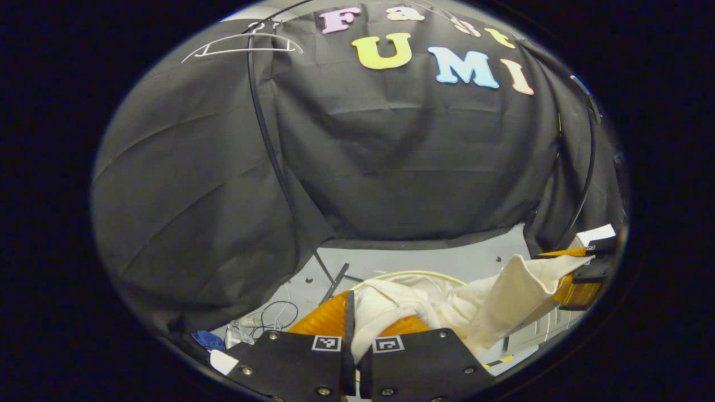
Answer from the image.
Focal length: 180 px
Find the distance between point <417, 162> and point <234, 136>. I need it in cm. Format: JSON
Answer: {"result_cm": 93.0}
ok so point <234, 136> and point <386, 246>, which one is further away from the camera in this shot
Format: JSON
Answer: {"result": "point <386, 246>"}
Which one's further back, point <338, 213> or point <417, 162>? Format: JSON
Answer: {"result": "point <338, 213>"}
